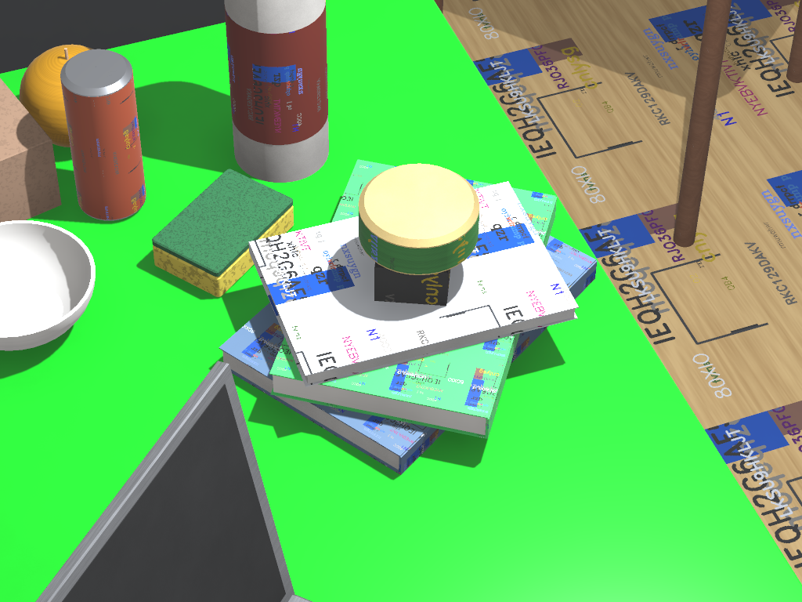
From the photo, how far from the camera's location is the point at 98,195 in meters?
1.589

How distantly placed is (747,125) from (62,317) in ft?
5.016

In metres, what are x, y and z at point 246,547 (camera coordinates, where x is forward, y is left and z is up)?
(1.283, 0.096, -0.152)

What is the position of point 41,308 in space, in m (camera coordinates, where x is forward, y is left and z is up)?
(1.542, 0.266, -0.006)

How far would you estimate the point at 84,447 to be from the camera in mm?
1455

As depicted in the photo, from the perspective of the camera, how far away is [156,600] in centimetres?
119.8

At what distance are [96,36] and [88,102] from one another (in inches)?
25.57

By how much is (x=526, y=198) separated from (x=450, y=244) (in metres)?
0.158

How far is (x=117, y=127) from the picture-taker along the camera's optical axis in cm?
154.3

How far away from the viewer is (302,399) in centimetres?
145.9

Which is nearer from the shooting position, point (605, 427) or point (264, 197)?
point (605, 427)

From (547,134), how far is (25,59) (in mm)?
914

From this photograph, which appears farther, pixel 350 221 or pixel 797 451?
pixel 797 451

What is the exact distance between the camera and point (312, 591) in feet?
4.497

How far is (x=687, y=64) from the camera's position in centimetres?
294.4

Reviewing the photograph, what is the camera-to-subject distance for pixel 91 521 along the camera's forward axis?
1.409m
